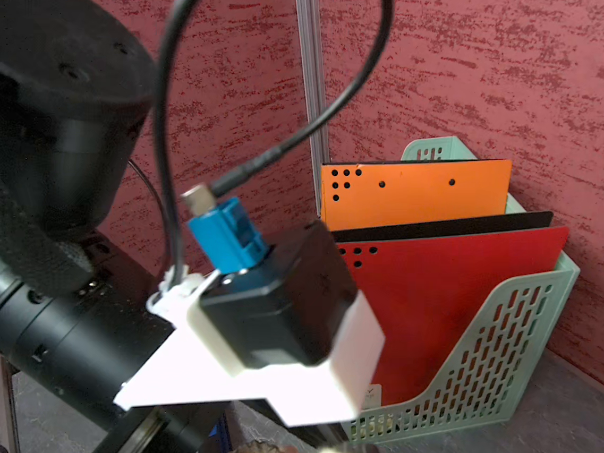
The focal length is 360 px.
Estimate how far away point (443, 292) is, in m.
0.367
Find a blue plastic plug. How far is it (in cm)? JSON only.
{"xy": [230, 240], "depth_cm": 9.1}
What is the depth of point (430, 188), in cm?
44.7
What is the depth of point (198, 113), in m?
0.677
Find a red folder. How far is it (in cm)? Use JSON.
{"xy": [428, 278], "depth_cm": 35.6}
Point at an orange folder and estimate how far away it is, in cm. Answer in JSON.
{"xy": [372, 194], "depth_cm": 45.2}
